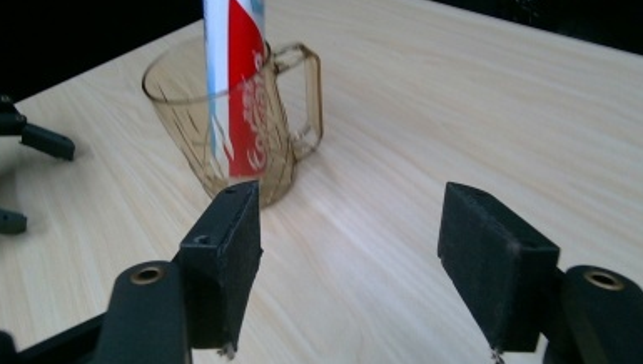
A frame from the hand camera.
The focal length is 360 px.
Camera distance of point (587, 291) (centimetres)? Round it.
6 centimetres

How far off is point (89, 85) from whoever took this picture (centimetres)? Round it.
42 centimetres

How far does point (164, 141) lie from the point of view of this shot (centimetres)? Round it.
33 centimetres

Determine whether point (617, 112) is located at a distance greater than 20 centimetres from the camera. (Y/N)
Y

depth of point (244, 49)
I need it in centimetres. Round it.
19 centimetres

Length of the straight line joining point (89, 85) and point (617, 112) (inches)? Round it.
21 inches

